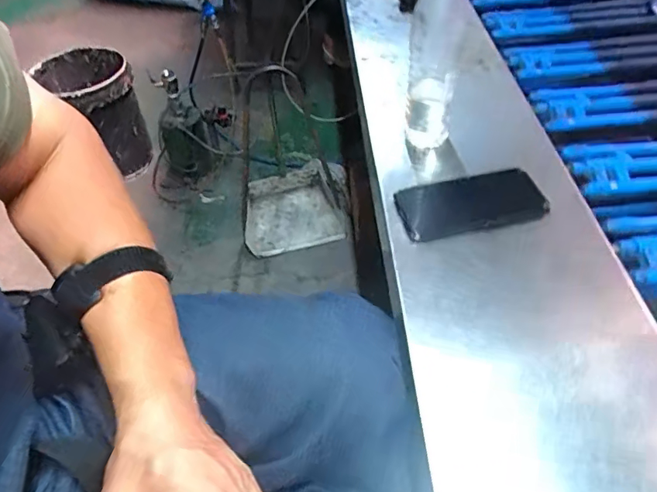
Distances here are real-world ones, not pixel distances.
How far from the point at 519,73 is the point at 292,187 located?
3.753 ft

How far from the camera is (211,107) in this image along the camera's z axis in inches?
72.79

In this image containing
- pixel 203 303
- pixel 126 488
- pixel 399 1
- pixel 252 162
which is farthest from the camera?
pixel 252 162

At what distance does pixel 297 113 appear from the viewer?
1.701 metres

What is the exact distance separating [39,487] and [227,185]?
1525 millimetres

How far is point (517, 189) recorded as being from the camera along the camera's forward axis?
1.950ft

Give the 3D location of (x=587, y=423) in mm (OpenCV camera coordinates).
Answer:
(215, 147, 408)

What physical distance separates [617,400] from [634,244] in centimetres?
22.7

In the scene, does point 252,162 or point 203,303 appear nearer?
point 203,303

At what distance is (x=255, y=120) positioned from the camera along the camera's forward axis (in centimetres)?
182.7

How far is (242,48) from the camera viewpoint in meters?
2.542

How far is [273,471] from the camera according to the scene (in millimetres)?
382

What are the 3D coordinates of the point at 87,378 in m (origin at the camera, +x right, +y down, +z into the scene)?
(-0.185, 0.102, 0.379)

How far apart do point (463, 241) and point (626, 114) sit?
0.423m

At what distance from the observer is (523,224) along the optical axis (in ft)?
1.854

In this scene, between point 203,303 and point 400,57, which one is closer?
point 203,303

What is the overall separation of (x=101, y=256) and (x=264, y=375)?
0.150 m

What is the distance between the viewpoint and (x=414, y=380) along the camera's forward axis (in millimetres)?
438

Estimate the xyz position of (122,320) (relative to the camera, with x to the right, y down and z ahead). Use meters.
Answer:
(-0.142, 0.052, 0.340)

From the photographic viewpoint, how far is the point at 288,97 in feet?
5.477

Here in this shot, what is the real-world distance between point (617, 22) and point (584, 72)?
28.7cm

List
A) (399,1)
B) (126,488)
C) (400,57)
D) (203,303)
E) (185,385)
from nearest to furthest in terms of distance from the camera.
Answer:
(126,488) → (185,385) → (203,303) → (400,57) → (399,1)
